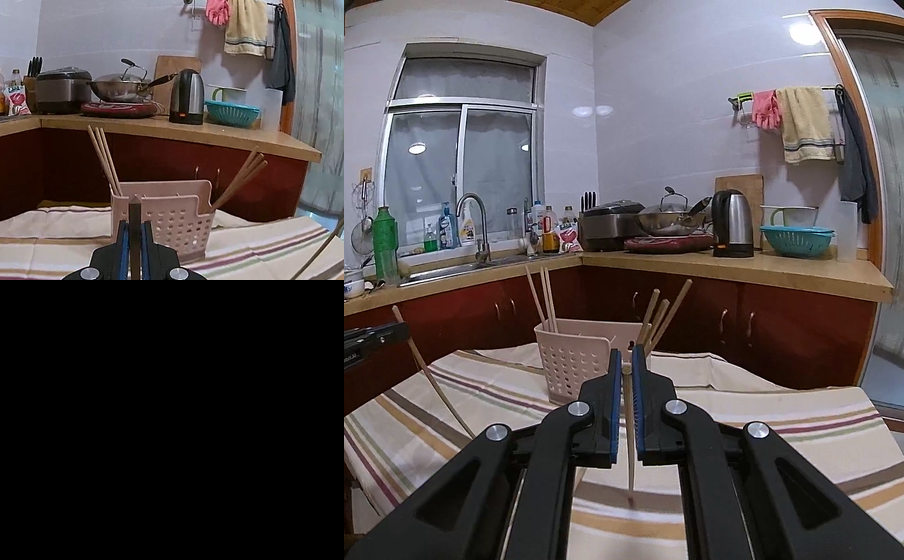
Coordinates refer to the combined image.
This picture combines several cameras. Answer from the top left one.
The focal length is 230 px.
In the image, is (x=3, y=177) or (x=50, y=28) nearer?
(x=3, y=177)

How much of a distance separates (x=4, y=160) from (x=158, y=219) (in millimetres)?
691

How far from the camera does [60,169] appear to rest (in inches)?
36.39

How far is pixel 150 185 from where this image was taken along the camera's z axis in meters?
0.400

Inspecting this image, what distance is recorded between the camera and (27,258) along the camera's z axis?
32.4cm

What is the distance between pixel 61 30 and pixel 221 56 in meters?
1.098

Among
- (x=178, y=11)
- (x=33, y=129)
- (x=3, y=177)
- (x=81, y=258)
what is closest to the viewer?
(x=81, y=258)

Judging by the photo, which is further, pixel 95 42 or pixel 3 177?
pixel 95 42

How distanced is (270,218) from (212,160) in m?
0.319

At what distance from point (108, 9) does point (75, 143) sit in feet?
3.236

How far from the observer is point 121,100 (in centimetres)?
104.3

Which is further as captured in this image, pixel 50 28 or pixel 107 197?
pixel 50 28

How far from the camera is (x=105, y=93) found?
1.030m

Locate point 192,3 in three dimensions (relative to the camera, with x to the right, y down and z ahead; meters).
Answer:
(0.151, -0.809, 1.216)

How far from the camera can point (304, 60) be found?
1370mm

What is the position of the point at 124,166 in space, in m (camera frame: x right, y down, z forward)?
(-0.179, 0.099, 0.860)

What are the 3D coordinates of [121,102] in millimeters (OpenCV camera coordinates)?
(-224, -172, 1043)

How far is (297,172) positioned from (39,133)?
3.424 ft

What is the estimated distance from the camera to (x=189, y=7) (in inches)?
49.09

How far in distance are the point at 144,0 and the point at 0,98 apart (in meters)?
1.030

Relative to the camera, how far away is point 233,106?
1011mm

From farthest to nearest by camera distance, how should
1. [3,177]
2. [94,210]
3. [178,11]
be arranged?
[178,11], [3,177], [94,210]

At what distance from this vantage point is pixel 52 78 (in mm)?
990
